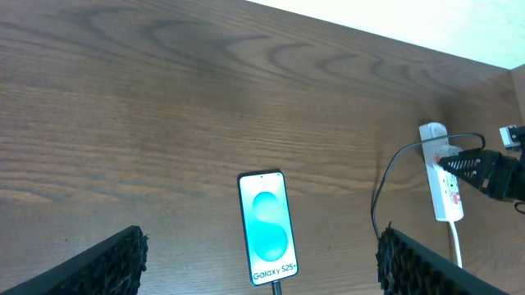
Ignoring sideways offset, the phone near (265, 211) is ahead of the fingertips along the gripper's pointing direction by 248 millimeters.
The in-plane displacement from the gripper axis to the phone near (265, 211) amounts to 1 millimeter right and 191 millimeters down.
